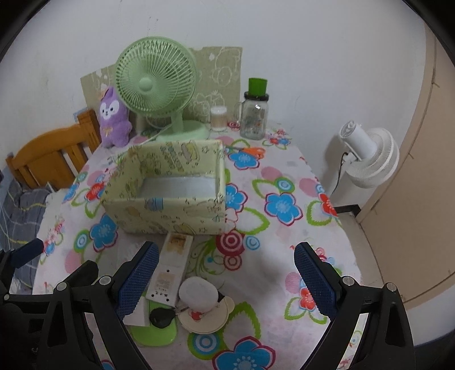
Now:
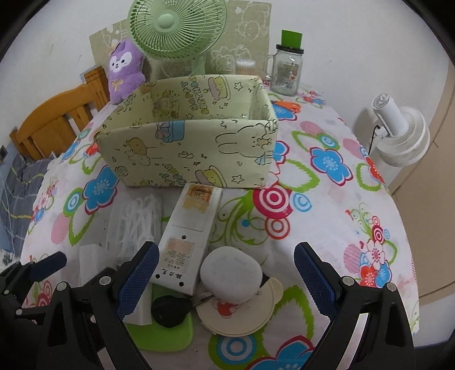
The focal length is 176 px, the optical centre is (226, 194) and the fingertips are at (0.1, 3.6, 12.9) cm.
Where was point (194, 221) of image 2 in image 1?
[175, 260]
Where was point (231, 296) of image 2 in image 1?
[198, 307]
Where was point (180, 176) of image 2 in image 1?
[163, 228]
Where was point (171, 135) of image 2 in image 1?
[155, 206]
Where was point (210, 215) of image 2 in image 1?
[185, 255]
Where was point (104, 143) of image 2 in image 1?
[109, 207]
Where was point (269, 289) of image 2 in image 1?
[224, 304]
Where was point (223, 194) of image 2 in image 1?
[194, 239]
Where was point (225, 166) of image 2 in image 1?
[193, 223]
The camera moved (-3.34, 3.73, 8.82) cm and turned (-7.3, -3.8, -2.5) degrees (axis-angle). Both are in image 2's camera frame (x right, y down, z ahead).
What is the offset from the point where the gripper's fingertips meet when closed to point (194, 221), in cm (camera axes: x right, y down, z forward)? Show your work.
In image 1: (175, 260)
Lens distortion: too large to triangulate
Depth ≈ 17.1 cm
Right of the camera = (x − centre x) × depth / focal length = (194 − 226) × 17.1 / 176 = -3.1 cm
Down from the camera = (y − centre y) × depth / focal length = (221 − 194) × 17.1 / 176 = 2.6 cm
From the fingertips = (right, down, depth) − fingertips = (-3.1, 2.6, 17.1) − (0.1, 3.6, 12.9) = (-3.2, -1.0, 4.2) cm
Would closing now pinch that exact spot? no
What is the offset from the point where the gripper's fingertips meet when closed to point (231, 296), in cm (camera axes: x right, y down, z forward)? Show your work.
In image 1: (198, 307)
Lens distortion: too large to triangulate
Depth ≈ 12.8 cm
Right of the camera ≈ 0.4 cm
Down from the camera ≈ 8.4 cm
From the fingertips = (right, down, depth) − fingertips = (0.4, 8.4, 12.8) − (0.1, 3.6, 12.9) = (0.3, 4.8, -0.1) cm
Would closing now pinch that exact spot? no
